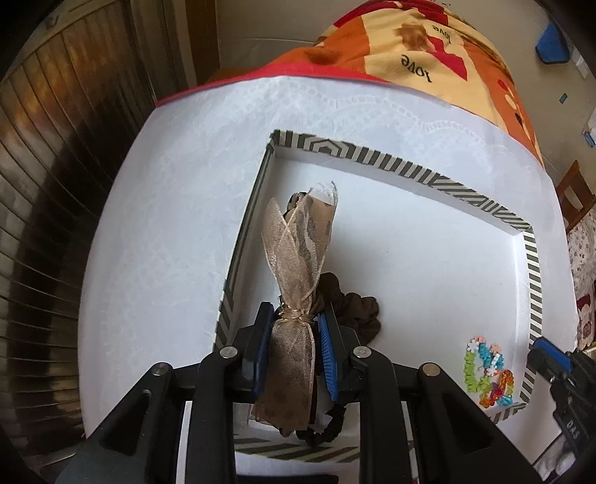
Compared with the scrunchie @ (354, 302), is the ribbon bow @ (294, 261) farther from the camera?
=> no
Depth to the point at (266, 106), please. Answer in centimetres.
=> Roughly 19.2 centimetres from the viewpoint.
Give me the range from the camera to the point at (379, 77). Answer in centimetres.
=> The camera is 19.8 centimetres from the point at (379, 77).
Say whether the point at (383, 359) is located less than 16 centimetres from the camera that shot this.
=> yes
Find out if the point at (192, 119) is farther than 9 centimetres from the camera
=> yes
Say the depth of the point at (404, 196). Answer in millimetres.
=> Around 198 millimetres.
